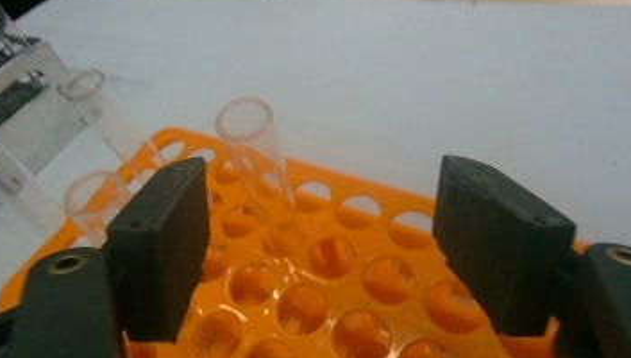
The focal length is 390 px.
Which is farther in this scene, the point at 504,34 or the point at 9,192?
the point at 504,34

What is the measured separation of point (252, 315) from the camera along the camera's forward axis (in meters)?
0.135

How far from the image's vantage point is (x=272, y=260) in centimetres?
14.9

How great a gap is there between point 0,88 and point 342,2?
29.2cm

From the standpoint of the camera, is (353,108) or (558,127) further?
(353,108)

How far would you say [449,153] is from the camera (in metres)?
0.229

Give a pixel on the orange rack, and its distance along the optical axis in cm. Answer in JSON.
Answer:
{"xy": [344, 332], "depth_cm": 12.8}

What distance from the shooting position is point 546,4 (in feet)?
1.002

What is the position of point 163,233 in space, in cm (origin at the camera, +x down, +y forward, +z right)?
(1.0, 6.7, -2.7)

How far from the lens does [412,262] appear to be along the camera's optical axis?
0.137 m

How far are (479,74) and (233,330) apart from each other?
23.0 cm

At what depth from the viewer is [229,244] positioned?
15.7cm

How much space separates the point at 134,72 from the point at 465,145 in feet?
1.011

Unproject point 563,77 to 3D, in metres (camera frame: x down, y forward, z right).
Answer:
(-0.063, 0.250, 0.154)

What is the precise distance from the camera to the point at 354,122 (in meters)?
0.262

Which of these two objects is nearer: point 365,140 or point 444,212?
point 444,212

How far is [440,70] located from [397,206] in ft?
0.533

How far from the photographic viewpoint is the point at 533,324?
7.5cm
